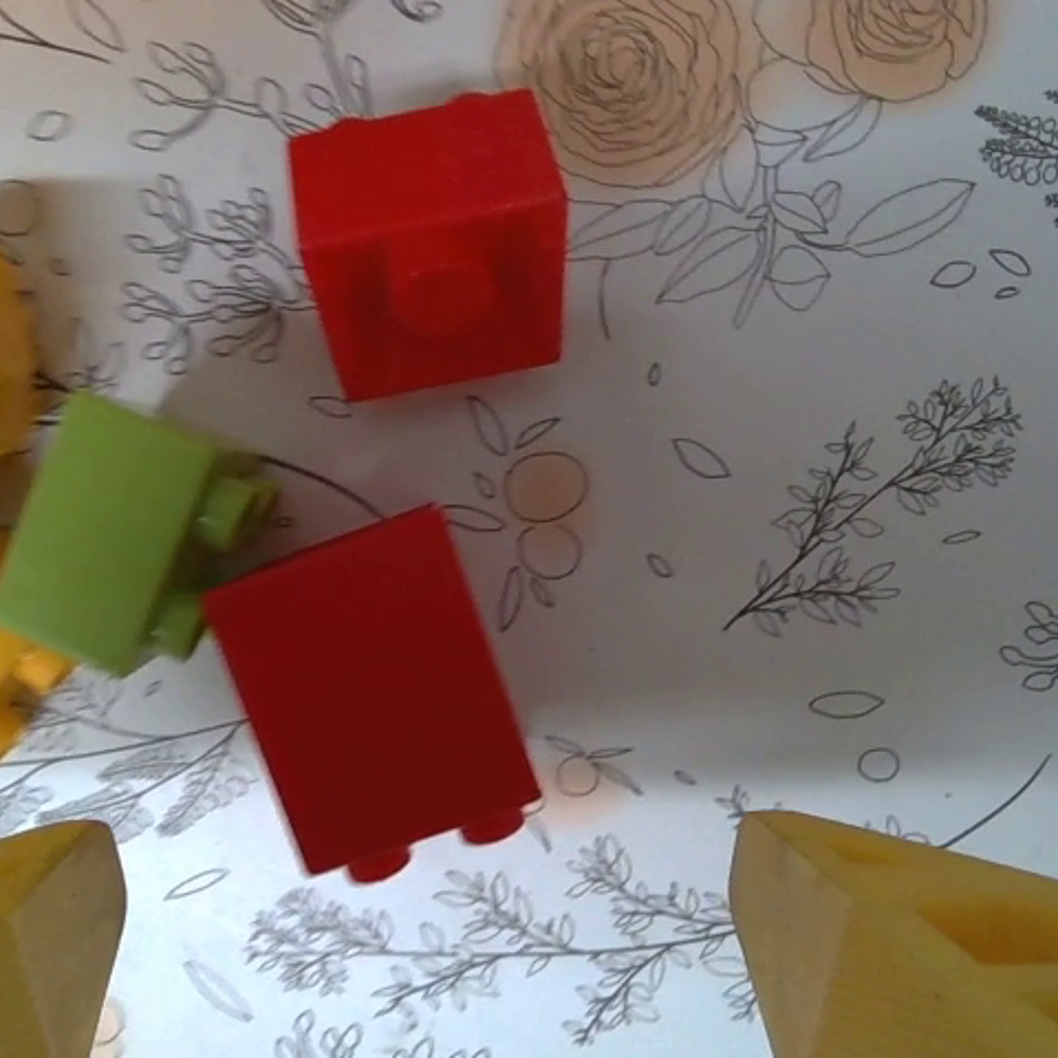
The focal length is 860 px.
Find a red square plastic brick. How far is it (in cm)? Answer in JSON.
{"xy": [358, 655], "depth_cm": 10.6}
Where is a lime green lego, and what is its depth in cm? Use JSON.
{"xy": [137, 501], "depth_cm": 10.5}
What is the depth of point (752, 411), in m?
0.13
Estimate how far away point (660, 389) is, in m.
0.13
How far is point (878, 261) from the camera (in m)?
0.13
